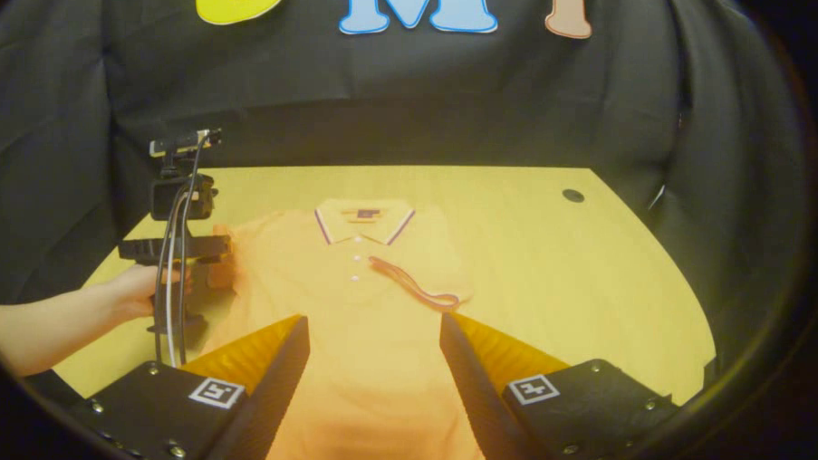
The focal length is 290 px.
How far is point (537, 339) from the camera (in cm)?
27.6
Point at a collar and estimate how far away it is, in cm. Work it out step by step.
Location: (370, 217)
Edge pixels: (318, 222), (408, 222)
Span in pixels = 408 - 318 = 90 px
Real span ~ 15.2 cm
Distance from the camera = focal length * real span / span in pixels = 290 * 15.2 / 90 = 49.0 cm
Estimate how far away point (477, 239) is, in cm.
44.7
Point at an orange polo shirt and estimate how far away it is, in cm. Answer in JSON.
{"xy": [305, 258], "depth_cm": 41.6}
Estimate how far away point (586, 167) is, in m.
0.65
